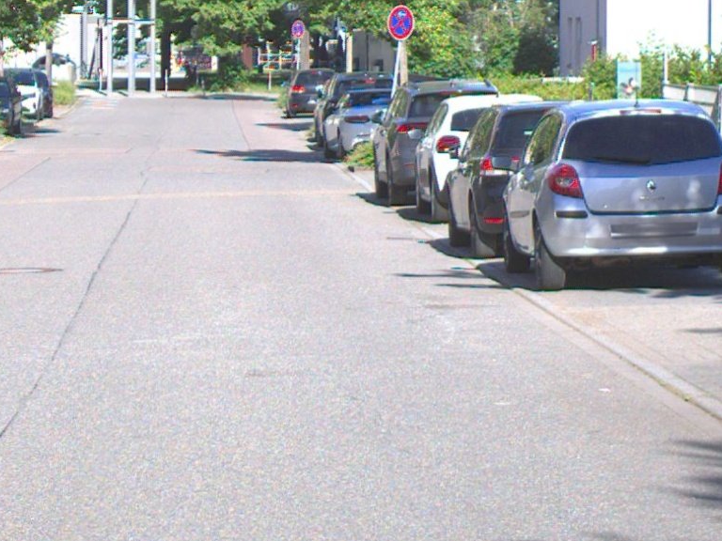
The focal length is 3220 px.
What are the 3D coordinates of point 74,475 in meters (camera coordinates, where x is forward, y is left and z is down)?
(13.23, 1.17, 0.84)

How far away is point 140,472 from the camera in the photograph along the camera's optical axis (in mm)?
13397

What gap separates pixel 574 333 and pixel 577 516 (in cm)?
919

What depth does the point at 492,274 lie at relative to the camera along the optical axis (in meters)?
27.8

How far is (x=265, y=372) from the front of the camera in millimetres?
18469

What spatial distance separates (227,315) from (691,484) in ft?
32.6

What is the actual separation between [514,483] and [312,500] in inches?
39.4

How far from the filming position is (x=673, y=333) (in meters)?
20.8

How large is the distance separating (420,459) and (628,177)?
36.9ft

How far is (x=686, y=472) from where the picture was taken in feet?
44.6

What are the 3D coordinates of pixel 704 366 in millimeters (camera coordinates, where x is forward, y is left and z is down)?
(18663, -1976, 547)

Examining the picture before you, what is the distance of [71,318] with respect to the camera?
22.7m

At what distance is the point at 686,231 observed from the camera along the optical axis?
82.2 feet

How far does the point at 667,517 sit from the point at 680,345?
7924 millimetres

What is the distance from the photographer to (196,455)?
14.3 meters

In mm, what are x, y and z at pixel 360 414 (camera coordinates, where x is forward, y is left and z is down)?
(16003, 2, 709)

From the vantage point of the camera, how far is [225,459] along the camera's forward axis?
13851 mm

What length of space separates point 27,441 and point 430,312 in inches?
361
